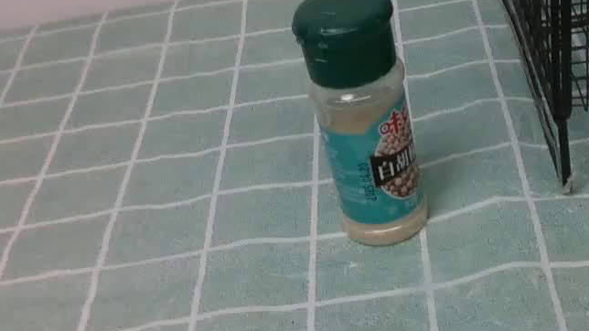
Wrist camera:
Estimate the distance that separates the spot at pixel (576,286) and the spot at pixel (332,22). Report lengths in centimeters. Return JSON.
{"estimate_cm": 13.4}
how far the spot at pixel (527,21) from the spot at pixel (33,235)
Report lengths in centimeters. Return JSON.
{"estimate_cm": 25.2}
depth from camera for the spot at pixel (576,286)
Report lengths in centimeters. Return JSON.
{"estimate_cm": 30.3}
Depth of the spot at pixel (532,208) from the viewer? Report lengths in centimeters. Return JSON.
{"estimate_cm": 34.4}
Estimate depth: the spot at pixel (33,235). Report lengths in centimeters. Return JSON.
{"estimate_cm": 40.3}
